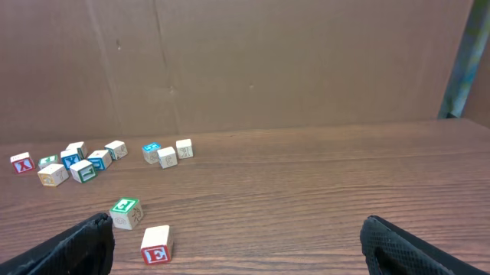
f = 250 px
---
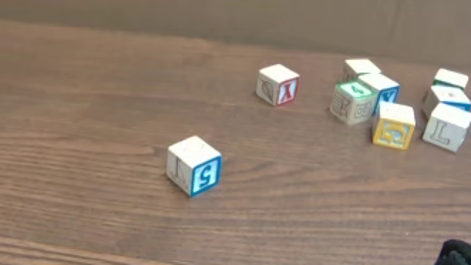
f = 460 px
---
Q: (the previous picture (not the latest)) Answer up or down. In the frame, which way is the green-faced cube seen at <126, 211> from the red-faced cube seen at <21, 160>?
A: down
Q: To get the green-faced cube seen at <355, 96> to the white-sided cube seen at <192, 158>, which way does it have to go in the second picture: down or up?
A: down
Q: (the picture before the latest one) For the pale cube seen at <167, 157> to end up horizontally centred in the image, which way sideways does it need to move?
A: right
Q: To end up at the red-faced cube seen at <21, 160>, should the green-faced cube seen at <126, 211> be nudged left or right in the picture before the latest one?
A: left
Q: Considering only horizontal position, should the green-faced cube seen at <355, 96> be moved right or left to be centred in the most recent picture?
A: left
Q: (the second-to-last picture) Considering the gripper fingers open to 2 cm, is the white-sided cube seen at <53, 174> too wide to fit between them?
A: yes
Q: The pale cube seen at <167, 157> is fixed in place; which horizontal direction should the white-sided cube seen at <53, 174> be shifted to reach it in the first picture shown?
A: right
